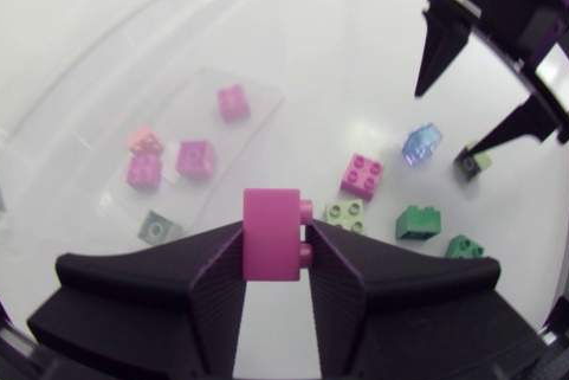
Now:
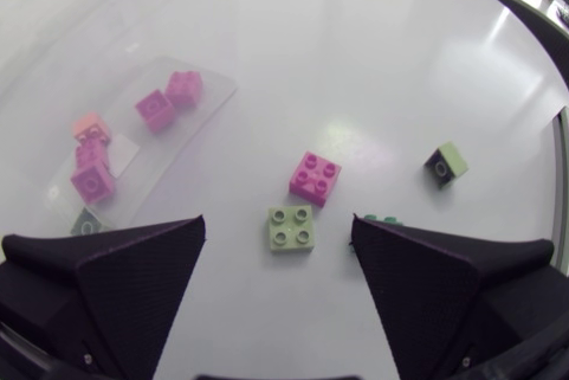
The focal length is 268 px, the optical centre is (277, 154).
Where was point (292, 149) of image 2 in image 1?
[338, 151]
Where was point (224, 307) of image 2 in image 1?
[287, 294]
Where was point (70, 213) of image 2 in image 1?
[126, 218]
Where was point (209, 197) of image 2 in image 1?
hidden
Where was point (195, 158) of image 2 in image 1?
[251, 161]
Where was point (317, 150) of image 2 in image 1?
[362, 151]
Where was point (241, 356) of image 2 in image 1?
[304, 338]
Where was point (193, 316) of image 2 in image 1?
[259, 305]
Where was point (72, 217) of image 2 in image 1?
[132, 221]
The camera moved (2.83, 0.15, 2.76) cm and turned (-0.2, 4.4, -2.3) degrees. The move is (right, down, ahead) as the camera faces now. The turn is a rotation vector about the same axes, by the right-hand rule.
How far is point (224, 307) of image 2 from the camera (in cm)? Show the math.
Match in image 1: (287, 294)
Lens distortion: too large to triangulate
Estimated depth ≈ 17.5 cm
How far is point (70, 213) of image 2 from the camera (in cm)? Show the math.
Match in image 1: (126, 218)
Lens distortion: too large to triangulate
Estimated depth ≈ 20.9 cm
